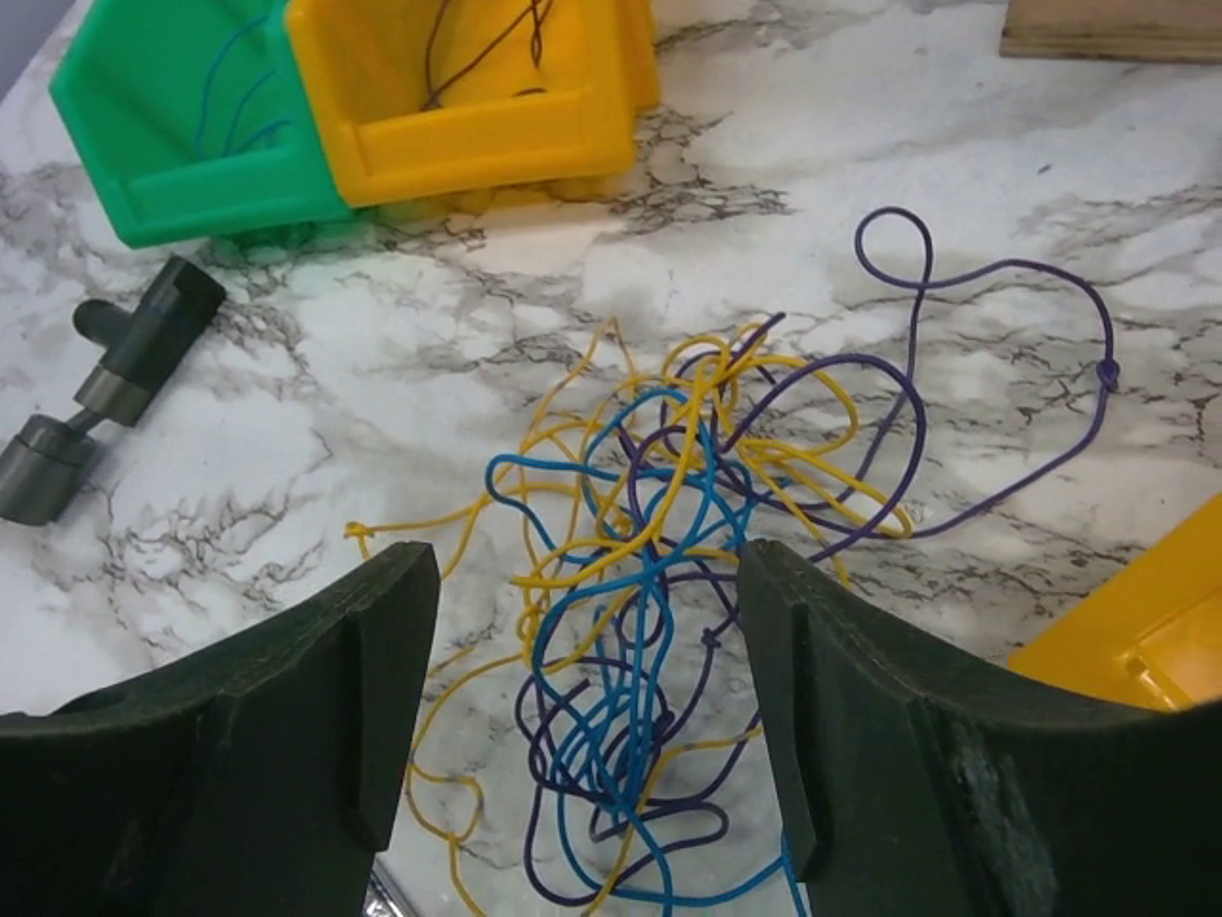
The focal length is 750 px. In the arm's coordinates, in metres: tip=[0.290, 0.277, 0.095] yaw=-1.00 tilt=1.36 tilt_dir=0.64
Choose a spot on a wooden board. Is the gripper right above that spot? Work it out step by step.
Wooden board: at (1114, 29)
Where the gripper would land: (681, 650)
Offset right in the picture ≈ 0.158 m
Offset up in the picture ≈ 0.184 m
Picture right, in the arm's axes = (cos(yaw), sin(yaw)) = (cos(-1.00), sin(-1.00)) = (0.540, -0.841)
Picture up, in the arm's axes = (-sin(yaw), cos(yaw)) = (0.841, 0.540)
Move = offset right × picture right + offset up × picture up = 0.158 × (0.540, -0.841) + 0.184 × (0.841, 0.540) = (0.240, -0.034) m
New position = tip + move = (0.290, 0.277) + (0.240, -0.034) = (0.530, 0.243) m
Length of the move = √(0.240² + (-0.034)²) = 0.242 m
Lined up (within 0.02 m)? 0.242 ≥ 0.02, so no
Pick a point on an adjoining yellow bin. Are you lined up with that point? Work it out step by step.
Adjoining yellow bin: at (516, 123)
Where the gripper would land: (681, 650)
Offset right in the picture ≈ -0.038 m
Offset up in the picture ≈ 0.179 m
Picture right, in the arm's axes = (cos(yaw), sin(yaw)) = (cos(-1.00), sin(-1.00)) = (0.540, -0.841)
Picture up, in the arm's axes = (-sin(yaw), cos(yaw)) = (0.841, 0.540)
Move = offset right × picture right + offset up × picture up = -0.038 × (0.540, -0.841) + 0.179 × (0.841, 0.540) = (0.130, 0.129) m
New position = tip + move = (0.290, 0.277) + (0.130, 0.129) = (0.420, 0.406) m
Length of the move = √(0.130² + 0.129²) = 0.183 m
Lined up (within 0.02 m)? 0.183 ≥ 0.02, so no
